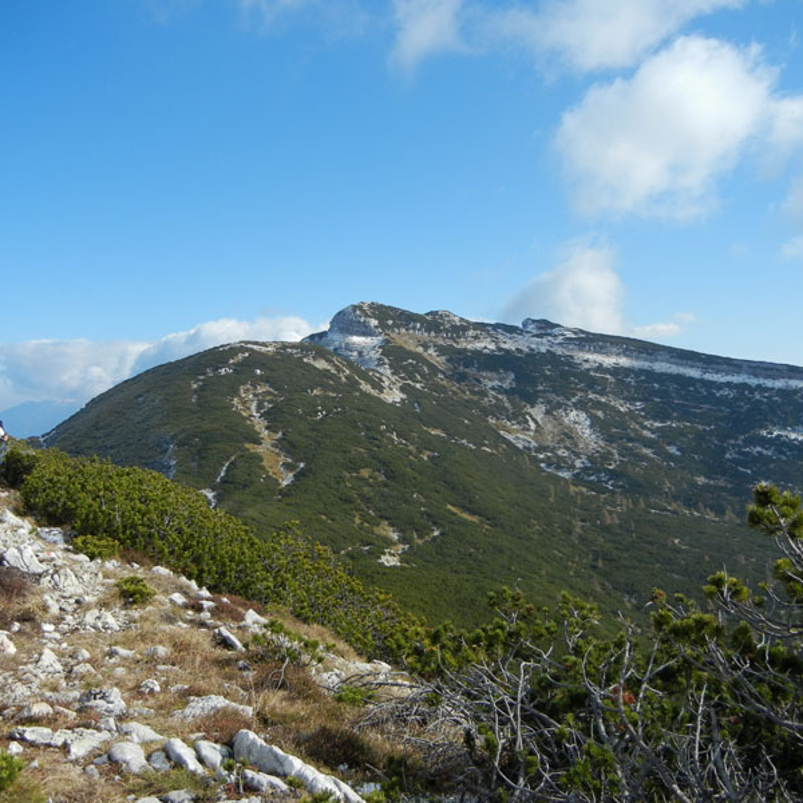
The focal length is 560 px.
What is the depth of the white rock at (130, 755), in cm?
497.7
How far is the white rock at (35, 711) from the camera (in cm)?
563.5
